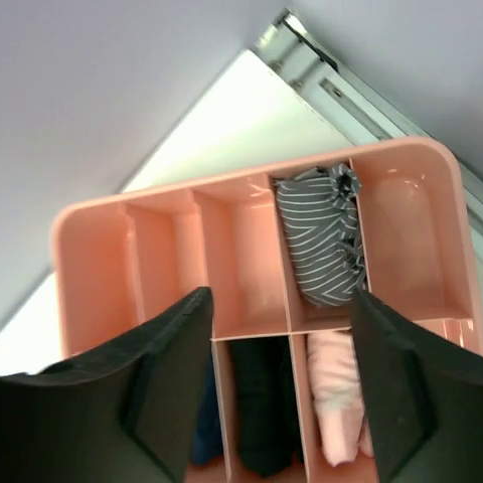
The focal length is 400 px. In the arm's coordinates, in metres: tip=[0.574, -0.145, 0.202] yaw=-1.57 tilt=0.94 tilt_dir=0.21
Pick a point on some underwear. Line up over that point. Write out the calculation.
Underwear: at (319, 243)
Where the gripper would land: (331, 274)
Offset right in the image ~ -0.008 m
Offset up in the image ~ 0.023 m
Image right, in the arm's axes = (cos(yaw), sin(yaw)) = (cos(-1.57), sin(-1.57)) = (0.001, -1.000)
Image up, in the arm's axes = (-sin(yaw), cos(yaw)) = (1.000, 0.001)
Move = offset right * image right + offset up * image up = -0.008 * (0.001, -1.000) + 0.023 * (1.000, 0.001) = (0.023, 0.008) m
Target = tip + move = (0.574, -0.145) + (0.023, 0.008) = (0.597, -0.137) m
Distance to move = sqrt(0.023**2 + 0.008**2) = 0.024 m
Already lined up (within 0.02 m)? 0.024 >= 0.02, so no
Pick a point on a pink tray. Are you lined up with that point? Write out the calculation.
Pink tray: at (410, 247)
Where the gripper would land: (331, 274)
Offset right in the image ~ 0.057 m
Offset up in the image ~ 0.021 m
Image right, in the arm's axes = (cos(yaw), sin(yaw)) = (cos(-1.57), sin(-1.57)) = (0.001, -1.000)
Image up, in the arm's axes = (-sin(yaw), cos(yaw)) = (1.000, 0.001)
Move = offset right * image right + offset up * image up = 0.057 * (0.001, -1.000) + 0.021 * (1.000, 0.001) = (0.021, -0.057) m
Target = tip + move = (0.574, -0.145) + (0.021, -0.057) = (0.595, -0.202) m
Distance to move = sqrt(0.021**2 + (-0.057)**2) = 0.061 m
Lined up (within 0.02 m)? 0.061 >= 0.02, so no
